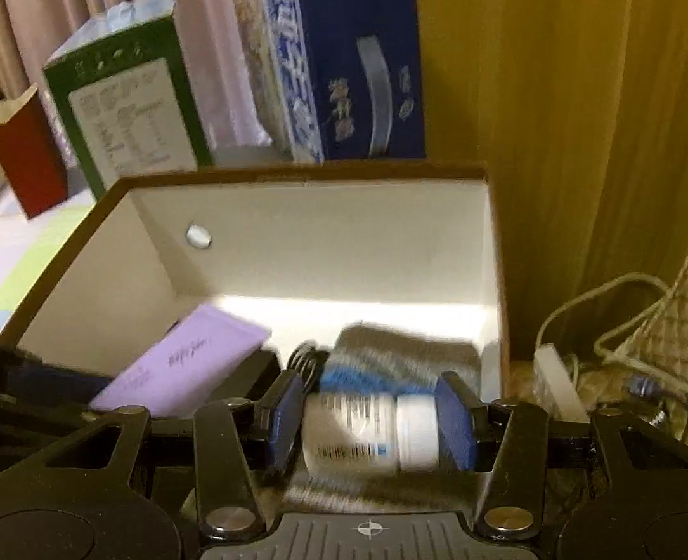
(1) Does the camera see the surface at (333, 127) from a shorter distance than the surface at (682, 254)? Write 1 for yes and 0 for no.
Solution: 1
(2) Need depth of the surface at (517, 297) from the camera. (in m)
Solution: 0.682 meters
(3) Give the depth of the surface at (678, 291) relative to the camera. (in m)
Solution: 0.521 meters
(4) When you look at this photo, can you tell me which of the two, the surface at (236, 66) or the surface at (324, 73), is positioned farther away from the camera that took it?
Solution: the surface at (236, 66)
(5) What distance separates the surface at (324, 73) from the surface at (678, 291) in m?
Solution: 0.530 meters
